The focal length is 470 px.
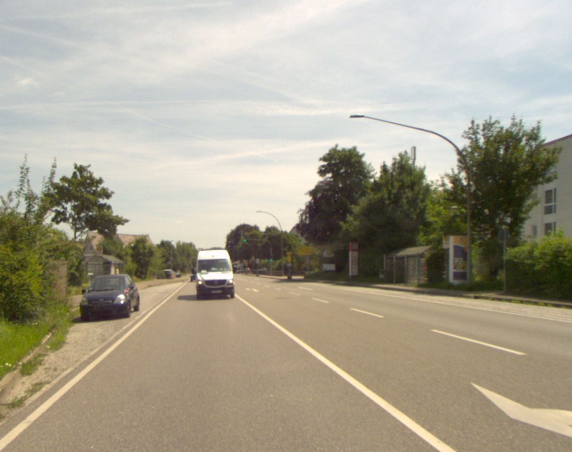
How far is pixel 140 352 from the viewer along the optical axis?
30.4 feet

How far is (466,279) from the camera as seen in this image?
95.8 feet

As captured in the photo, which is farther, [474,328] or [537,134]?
[537,134]

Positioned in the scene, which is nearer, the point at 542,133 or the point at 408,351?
the point at 408,351

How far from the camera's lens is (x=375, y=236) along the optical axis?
41927 millimetres

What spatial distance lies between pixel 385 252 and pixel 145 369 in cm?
3553

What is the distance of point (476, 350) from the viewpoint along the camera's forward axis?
9298 mm

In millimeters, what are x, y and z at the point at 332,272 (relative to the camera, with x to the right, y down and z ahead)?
(4637, 5266, 53783)

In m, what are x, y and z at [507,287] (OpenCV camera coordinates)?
(9.95, 3.01, 24.10)

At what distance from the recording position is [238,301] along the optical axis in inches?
895

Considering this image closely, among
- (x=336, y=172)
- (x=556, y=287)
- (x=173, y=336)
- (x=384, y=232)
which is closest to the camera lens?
(x=173, y=336)

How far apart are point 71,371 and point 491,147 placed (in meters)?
25.6

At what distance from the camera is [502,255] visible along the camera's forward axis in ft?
88.9

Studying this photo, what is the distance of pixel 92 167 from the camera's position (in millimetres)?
28533

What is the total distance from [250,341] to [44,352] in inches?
178

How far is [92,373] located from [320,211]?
154 feet

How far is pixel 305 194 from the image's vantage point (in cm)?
5747

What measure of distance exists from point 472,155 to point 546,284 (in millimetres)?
8650

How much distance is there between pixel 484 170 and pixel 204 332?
69.4 ft

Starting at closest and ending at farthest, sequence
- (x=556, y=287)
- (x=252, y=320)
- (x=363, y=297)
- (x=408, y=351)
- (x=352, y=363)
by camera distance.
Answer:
(x=352, y=363), (x=408, y=351), (x=252, y=320), (x=556, y=287), (x=363, y=297)

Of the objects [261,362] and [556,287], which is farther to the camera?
[556,287]

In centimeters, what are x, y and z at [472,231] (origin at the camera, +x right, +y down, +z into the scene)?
(1021, 46, 2951)

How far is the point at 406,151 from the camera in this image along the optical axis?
43.8 m
